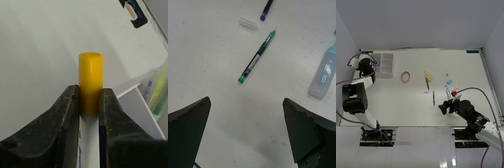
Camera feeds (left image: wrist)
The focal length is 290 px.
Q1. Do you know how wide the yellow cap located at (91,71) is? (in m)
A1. 0.011 m.

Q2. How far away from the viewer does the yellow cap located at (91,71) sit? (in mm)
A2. 133 mm.

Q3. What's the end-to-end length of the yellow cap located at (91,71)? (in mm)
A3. 31 mm.

